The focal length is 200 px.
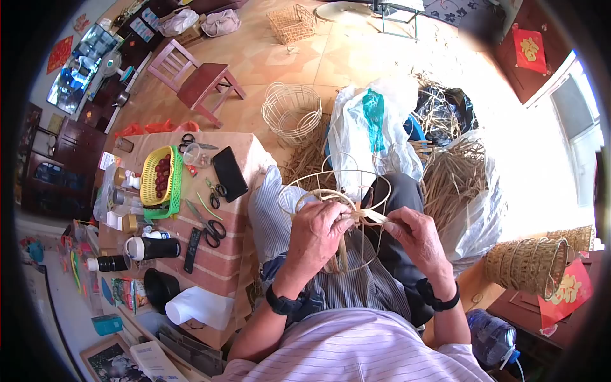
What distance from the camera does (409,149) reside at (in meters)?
0.756

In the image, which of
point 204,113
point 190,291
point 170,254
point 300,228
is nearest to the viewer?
point 300,228

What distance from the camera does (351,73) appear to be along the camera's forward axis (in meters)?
1.023

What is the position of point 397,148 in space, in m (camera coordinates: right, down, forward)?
(0.383, -0.205, 0.775)

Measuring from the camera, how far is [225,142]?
566 millimetres

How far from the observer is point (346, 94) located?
77.6 cm

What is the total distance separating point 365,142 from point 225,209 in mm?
569

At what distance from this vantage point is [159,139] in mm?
618

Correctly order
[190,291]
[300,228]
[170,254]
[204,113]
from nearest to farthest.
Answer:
1. [300,228]
2. [190,291]
3. [170,254]
4. [204,113]

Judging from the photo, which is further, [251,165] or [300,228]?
[251,165]

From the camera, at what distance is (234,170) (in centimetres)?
67.8

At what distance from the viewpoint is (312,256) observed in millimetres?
289

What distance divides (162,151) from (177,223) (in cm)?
26.2

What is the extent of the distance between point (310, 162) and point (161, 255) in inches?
29.81

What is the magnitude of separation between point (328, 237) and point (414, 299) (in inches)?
10.51

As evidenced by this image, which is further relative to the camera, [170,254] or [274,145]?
[274,145]

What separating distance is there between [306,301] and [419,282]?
0.807 ft

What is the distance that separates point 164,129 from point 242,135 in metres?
0.790

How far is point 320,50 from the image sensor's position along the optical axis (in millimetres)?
1074

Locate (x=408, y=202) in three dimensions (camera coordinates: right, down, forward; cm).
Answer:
(22.7, 1.7, 40.9)

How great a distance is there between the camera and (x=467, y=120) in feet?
2.652

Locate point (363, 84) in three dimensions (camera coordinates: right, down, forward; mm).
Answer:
(317, -659, 988)

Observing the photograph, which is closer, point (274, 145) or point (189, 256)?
point (189, 256)
